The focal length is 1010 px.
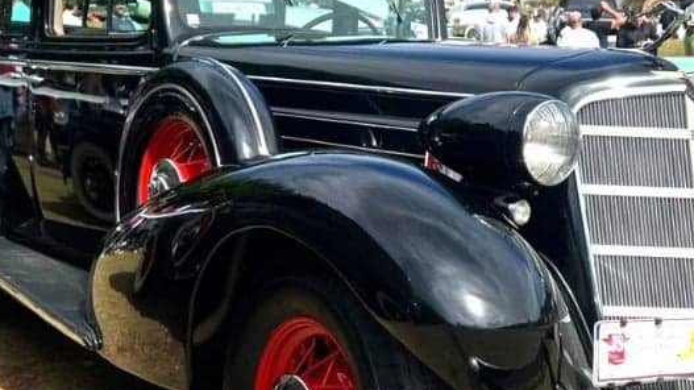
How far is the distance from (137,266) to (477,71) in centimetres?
116

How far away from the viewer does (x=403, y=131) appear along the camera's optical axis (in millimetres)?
3043

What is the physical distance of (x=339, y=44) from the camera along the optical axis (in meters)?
3.69

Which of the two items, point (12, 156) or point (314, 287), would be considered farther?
point (12, 156)

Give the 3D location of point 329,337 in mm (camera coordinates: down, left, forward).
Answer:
(355, 42, 2515)

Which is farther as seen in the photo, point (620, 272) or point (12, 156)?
point (12, 156)

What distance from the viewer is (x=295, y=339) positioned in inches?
103

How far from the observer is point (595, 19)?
1866 centimetres

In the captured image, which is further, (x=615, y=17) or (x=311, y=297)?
(x=615, y=17)

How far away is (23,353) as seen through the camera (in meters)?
4.58

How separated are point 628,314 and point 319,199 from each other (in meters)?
0.82

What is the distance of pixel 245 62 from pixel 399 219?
1.44 meters

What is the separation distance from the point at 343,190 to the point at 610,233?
686 mm

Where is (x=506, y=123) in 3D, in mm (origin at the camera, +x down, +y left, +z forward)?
(-172, -382, 2409)

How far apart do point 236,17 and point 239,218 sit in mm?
1503

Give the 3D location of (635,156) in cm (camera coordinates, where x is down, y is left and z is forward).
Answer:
(-10, -73, 253)

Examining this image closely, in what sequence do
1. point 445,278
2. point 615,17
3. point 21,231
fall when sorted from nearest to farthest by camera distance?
point 445,278, point 21,231, point 615,17

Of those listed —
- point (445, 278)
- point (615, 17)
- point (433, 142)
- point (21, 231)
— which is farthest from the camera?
point (615, 17)

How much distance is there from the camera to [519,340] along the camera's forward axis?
7.21 feet

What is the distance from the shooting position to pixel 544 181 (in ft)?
7.86

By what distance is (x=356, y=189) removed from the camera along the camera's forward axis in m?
2.44

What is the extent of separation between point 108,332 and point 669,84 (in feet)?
6.12

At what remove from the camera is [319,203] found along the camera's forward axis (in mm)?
2432
